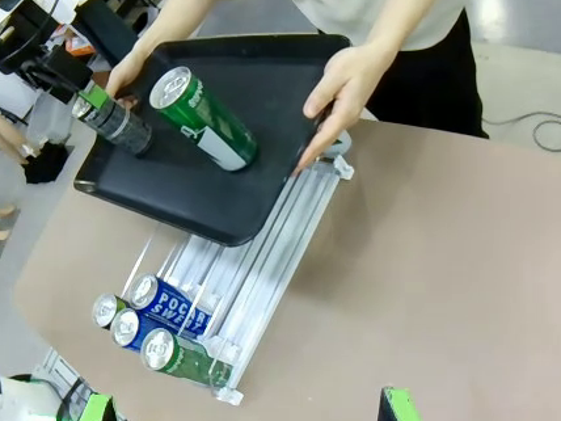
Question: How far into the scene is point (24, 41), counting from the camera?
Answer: Somewhere near 47.3 centimetres.

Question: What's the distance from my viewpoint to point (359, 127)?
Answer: The depth is 73.5 centimetres.

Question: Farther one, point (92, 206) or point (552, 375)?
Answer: That would be point (92, 206).

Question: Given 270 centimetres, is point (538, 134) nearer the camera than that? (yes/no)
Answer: yes

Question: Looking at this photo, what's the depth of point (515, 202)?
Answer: Somewhere near 56.1 centimetres.

